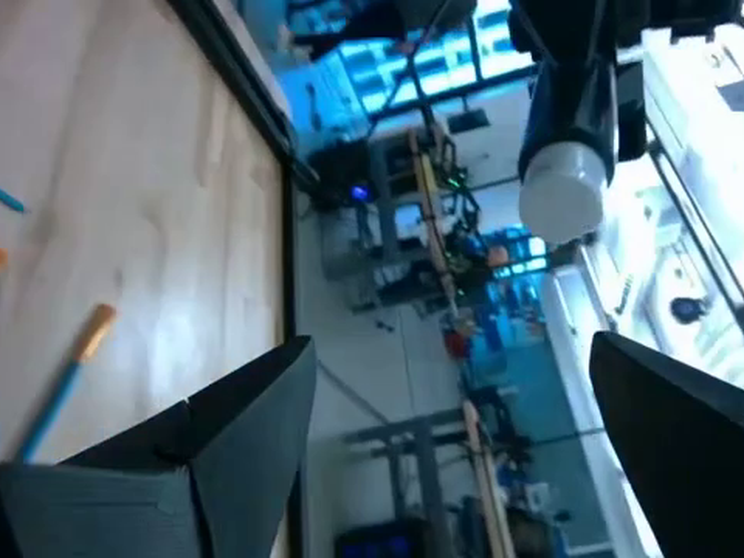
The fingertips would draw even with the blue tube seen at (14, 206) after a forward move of 20.4 centimeters.
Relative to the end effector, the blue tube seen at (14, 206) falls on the left.
